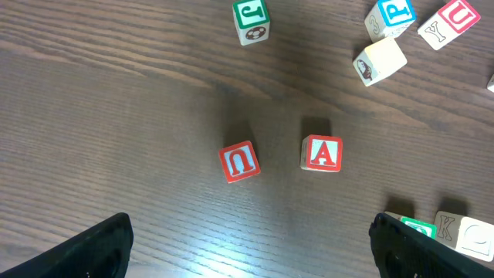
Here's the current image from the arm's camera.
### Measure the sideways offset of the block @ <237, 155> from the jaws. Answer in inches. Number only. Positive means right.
-0.4

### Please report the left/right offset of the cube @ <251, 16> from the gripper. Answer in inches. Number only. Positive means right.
+0.1

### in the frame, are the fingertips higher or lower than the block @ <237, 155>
Lower.

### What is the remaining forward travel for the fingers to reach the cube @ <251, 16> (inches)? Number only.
7.6

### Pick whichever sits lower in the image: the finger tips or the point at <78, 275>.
The point at <78, 275>.

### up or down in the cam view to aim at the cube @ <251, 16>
up

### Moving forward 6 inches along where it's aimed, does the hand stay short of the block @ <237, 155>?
No.

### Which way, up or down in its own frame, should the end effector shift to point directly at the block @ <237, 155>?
down

